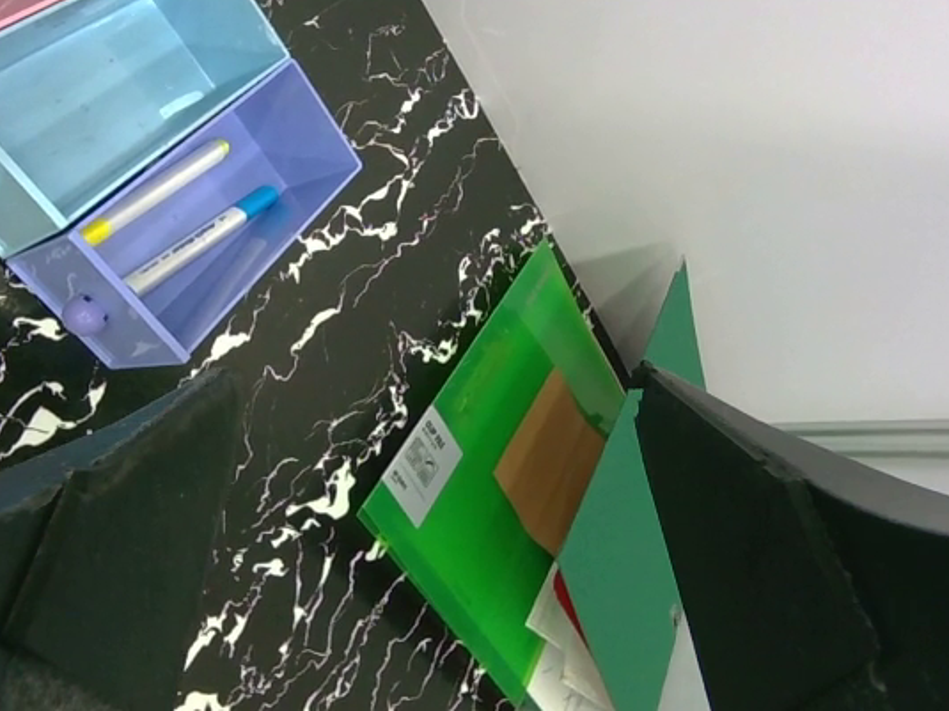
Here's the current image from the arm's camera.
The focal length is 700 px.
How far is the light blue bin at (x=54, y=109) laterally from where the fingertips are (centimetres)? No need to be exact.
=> left: 20
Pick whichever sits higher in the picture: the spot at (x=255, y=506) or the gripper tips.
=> the gripper tips
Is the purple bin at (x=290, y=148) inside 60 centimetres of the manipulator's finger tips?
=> yes
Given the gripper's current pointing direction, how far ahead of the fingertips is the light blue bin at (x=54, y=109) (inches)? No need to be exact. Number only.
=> 9
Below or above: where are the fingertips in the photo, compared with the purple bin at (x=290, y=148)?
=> below
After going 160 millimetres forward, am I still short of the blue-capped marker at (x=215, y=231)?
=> yes
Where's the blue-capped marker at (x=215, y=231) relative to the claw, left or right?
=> left
